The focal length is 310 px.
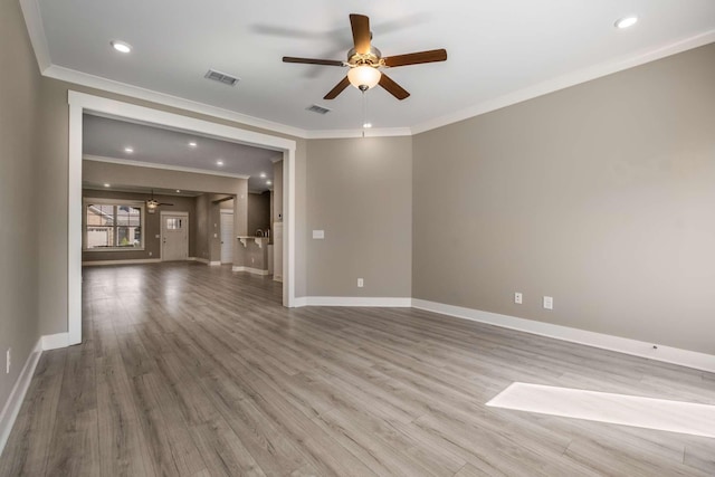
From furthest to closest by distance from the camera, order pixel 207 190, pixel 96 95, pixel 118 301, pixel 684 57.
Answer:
pixel 207 190, pixel 118 301, pixel 96 95, pixel 684 57

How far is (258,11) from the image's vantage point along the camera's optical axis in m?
2.37

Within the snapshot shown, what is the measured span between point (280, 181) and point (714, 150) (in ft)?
21.4

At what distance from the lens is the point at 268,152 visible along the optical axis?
6.74 metres

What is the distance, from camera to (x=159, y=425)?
6.08 feet

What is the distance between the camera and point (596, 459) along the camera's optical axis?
1584mm

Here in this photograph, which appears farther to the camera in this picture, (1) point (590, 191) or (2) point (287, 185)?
(2) point (287, 185)

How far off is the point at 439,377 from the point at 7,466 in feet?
8.48

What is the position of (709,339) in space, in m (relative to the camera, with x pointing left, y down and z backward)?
(-2.95, 0.84, -2.59)

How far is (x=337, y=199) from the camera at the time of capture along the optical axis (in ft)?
16.6

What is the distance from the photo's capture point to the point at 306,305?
4992 mm

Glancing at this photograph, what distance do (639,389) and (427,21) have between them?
3.26 metres

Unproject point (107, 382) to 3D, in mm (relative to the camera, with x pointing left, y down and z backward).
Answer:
(1922, 1109, -2385)

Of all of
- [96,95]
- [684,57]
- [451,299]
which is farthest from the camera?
[451,299]

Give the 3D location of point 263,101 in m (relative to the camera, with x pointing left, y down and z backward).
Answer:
(1.19, -1.74, -3.91)

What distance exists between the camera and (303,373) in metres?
2.58

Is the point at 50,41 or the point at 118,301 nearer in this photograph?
the point at 50,41

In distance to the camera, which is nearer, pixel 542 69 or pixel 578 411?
pixel 578 411

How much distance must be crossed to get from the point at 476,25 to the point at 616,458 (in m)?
3.03

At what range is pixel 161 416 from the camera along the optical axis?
1.95 meters

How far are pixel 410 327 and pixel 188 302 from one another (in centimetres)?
373

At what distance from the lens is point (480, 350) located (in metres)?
3.10

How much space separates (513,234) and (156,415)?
3.85 m
